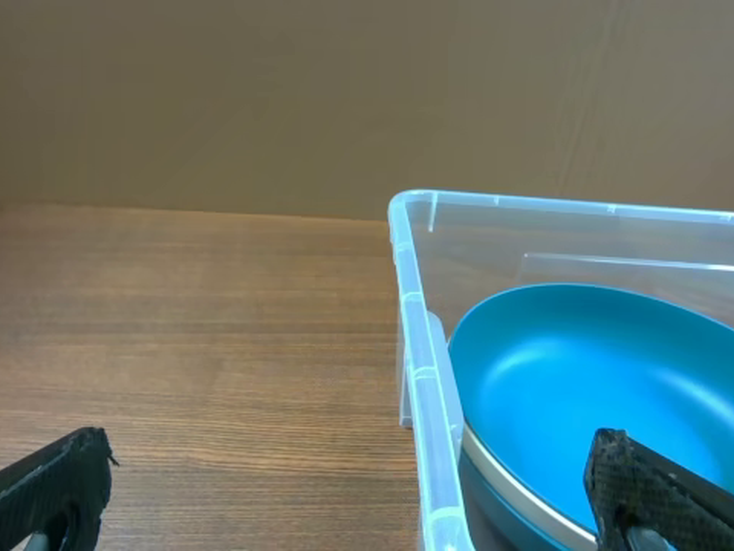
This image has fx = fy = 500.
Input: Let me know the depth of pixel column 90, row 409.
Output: 31.7 cm
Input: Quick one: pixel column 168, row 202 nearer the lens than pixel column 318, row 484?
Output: no
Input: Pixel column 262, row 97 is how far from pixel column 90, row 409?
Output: 36.6 cm
